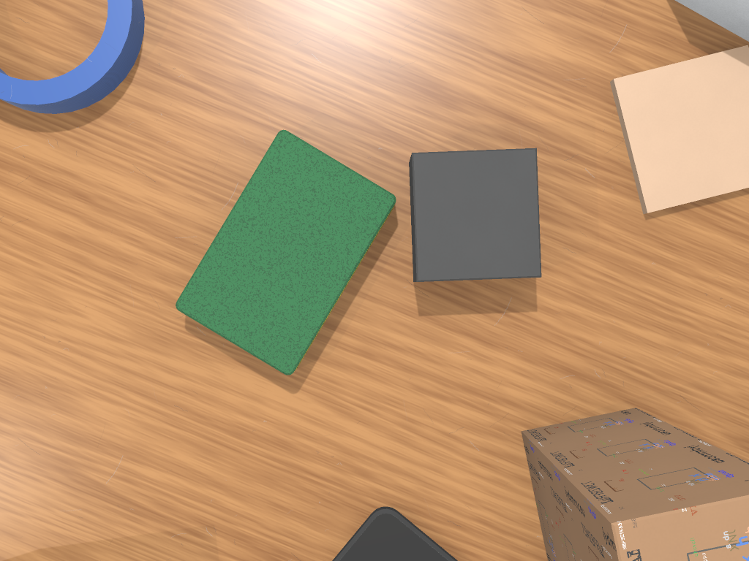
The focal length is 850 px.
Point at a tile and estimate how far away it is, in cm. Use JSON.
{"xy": [687, 128], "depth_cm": 45.2}
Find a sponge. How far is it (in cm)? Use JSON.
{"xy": [286, 252], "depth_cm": 43.4}
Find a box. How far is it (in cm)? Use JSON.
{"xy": [475, 215], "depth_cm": 42.2}
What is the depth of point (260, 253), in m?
0.434
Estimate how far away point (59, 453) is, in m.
0.459
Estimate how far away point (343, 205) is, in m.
0.434
